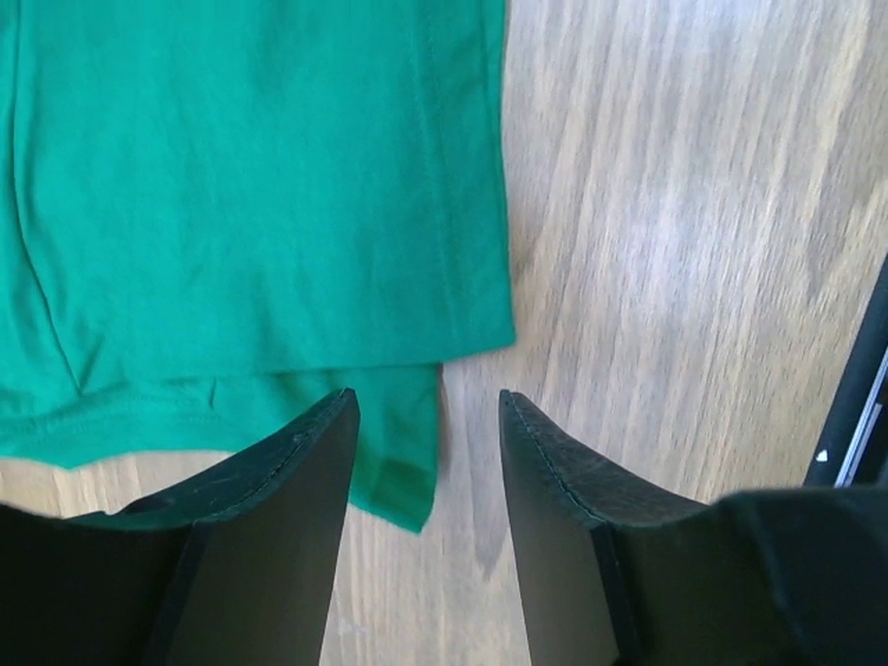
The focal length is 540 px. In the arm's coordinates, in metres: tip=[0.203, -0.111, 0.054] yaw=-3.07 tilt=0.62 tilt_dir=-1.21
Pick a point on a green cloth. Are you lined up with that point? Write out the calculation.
Green cloth: at (254, 197)
Where the gripper would land if it went straight down: (450, 360)
Gap right in the image ≈ -0.064 m
Gap up in the image ≈ 0.053 m
Image right, in the arm's axes = (cos(yaw), sin(yaw)) = (cos(-3.07), sin(-3.07)) = (-0.997, -0.072)
Image up, in the arm's axes = (-sin(yaw), cos(yaw)) = (0.072, -0.997)
Move = gap right × image right + gap up × image up = -0.064 × (-0.997, -0.072) + 0.053 × (0.072, -0.997) = (0.068, -0.048) m
Target = tip + move = (0.203, -0.111) + (0.068, -0.048) = (0.271, -0.159) m
Length of the move = √(0.068² + (-0.048)²) = 0.083 m
Lined up (within 0.02 m)? 0.083 ≥ 0.02, so no
